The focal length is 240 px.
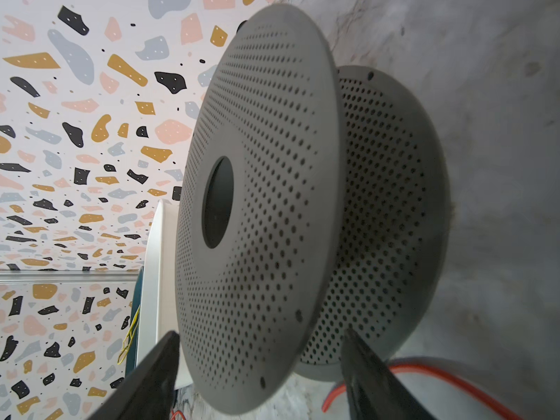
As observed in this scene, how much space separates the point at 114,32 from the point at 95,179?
295 mm

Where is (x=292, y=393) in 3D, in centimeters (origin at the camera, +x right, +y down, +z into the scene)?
(0.7, 11.6, 16.2)

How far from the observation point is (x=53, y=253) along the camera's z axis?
0.650 m

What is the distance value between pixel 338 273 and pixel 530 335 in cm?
7.3

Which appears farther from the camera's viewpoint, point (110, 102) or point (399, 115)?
point (110, 102)

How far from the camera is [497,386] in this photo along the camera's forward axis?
0.086 m

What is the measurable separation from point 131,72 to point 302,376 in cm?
39.0

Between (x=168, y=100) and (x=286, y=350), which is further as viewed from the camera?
(x=168, y=100)

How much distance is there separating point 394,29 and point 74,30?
34.9 cm

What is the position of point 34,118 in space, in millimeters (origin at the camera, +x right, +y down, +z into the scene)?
(-378, -132, 330)

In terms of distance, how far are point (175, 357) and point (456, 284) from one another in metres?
0.111

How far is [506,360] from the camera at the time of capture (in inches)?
3.35

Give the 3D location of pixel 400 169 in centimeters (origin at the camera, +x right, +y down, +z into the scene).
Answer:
(5.7, -1.8, 11.9)

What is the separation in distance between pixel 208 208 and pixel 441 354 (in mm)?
140

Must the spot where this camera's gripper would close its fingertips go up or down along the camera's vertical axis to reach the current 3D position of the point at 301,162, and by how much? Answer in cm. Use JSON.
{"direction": "up", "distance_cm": 6.4}

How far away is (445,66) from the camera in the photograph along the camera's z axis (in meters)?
0.112

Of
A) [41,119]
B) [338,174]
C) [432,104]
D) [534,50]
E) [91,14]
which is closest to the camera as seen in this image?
[338,174]

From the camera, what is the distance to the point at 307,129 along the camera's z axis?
3.09 inches

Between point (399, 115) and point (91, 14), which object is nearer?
point (399, 115)

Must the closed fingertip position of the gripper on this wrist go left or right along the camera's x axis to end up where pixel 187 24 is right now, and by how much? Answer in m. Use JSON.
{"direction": "left", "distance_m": 0.106}

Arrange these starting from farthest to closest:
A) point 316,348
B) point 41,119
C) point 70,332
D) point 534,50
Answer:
point 70,332 > point 41,119 > point 316,348 > point 534,50

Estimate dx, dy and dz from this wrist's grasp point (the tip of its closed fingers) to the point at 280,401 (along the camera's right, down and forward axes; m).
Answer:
(0.009, 0.078, 0.076)

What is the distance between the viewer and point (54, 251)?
2.088 feet

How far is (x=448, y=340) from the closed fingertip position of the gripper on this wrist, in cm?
7.4

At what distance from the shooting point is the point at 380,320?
0.381 ft

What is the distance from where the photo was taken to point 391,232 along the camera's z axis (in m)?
0.117

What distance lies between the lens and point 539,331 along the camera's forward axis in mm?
80
